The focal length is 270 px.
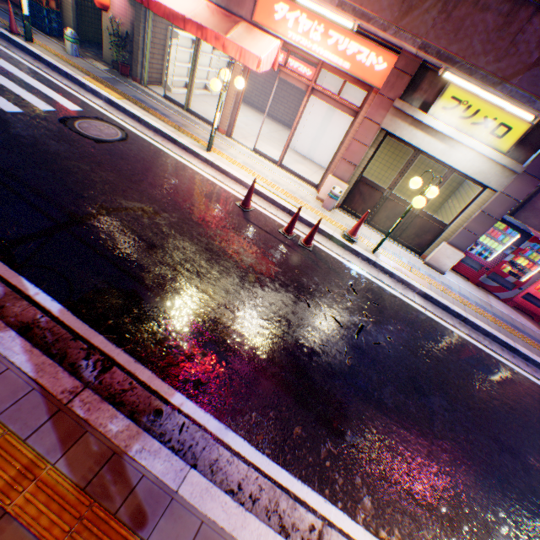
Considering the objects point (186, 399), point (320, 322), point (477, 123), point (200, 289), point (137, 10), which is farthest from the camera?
point (137, 10)

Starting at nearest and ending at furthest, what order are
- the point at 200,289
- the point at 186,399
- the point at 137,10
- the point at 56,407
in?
the point at 56,407
the point at 186,399
the point at 200,289
the point at 137,10

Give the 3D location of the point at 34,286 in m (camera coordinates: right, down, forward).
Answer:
(-3.16, 0.22, 3.61)

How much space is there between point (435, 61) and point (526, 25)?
1418 mm

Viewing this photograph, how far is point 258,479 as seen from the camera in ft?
9.93

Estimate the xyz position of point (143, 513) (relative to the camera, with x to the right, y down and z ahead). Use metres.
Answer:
(-1.10, 2.13, 2.36)

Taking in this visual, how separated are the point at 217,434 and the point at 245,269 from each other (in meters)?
3.00

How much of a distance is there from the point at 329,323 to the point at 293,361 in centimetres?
131

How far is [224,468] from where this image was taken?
2975 millimetres

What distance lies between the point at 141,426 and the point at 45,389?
3.34 feet

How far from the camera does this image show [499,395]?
18.7 feet

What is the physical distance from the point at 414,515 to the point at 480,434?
2305 mm

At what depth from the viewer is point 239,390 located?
12.0ft

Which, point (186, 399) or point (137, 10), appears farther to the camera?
point (137, 10)

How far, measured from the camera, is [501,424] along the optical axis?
16.8 feet

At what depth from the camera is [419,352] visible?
18.7 feet

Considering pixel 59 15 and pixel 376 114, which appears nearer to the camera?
pixel 376 114

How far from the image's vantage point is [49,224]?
4414mm

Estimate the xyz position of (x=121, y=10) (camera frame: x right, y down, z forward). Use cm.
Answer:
(-522, -914, 952)

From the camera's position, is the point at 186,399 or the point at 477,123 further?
the point at 477,123

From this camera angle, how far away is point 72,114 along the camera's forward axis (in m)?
7.27

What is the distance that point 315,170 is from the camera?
11.2 meters

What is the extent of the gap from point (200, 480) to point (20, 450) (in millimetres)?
1596
